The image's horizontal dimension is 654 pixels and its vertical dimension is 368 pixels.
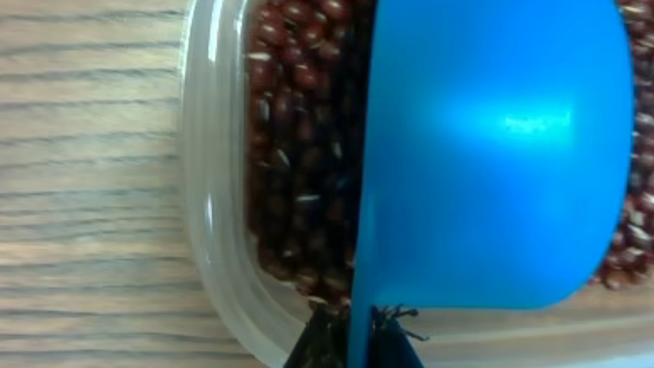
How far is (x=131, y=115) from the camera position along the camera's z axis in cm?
17.2

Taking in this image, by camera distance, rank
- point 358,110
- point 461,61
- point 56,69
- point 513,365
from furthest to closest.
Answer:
point 513,365, point 56,69, point 358,110, point 461,61

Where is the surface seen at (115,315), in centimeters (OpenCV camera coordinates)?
(-6.6, 4.1, 17.9)

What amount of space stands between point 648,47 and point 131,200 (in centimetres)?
16.4

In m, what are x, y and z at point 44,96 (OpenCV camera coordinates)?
(-0.084, -0.026, 0.168)

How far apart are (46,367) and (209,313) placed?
5.0 cm

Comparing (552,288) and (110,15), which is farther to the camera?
(110,15)

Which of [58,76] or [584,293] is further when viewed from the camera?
[584,293]

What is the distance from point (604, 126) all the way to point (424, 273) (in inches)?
1.64

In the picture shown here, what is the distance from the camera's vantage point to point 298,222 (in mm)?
126

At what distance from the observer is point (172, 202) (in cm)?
17.7

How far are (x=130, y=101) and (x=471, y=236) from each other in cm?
12.1

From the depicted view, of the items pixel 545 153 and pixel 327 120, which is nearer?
pixel 545 153

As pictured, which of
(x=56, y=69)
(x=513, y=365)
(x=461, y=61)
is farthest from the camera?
(x=513, y=365)

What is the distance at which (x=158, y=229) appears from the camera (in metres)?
0.18

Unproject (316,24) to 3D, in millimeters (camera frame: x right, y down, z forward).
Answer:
(-2, -36, 123)

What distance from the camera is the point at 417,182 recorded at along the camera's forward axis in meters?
0.09

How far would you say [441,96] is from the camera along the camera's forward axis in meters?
0.09

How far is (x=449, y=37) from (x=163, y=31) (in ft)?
0.36

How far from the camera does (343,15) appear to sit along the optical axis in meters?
0.12

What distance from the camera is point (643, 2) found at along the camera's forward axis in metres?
0.15

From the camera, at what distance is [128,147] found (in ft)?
0.57

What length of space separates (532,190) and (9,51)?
0.503 feet
